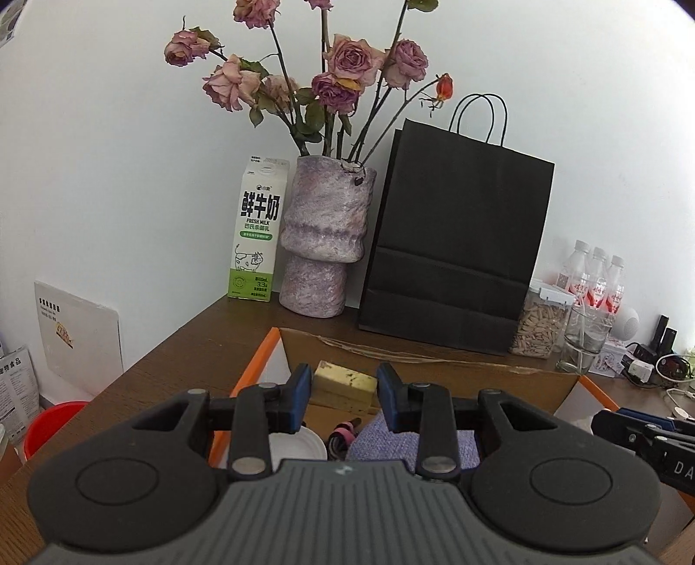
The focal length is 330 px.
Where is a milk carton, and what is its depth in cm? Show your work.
Pixel: (256, 234)
Opposite edges: (235, 225), (279, 231)
Apparent span = √((279 − 235)² + (231 − 225)²) = 44 px
True span ≈ 7.0 cm
Depth = focal length × true span / apparent span = 330 × 7.0 / 44 = 52.5 cm
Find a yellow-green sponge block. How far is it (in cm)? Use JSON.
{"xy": [345, 384], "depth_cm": 14.4}
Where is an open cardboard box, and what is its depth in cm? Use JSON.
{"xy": [434, 370], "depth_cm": 27.7}
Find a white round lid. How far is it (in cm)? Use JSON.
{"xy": [300, 445], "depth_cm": 17.6}
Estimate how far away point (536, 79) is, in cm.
46.0
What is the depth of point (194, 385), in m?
0.277
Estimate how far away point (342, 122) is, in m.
0.391
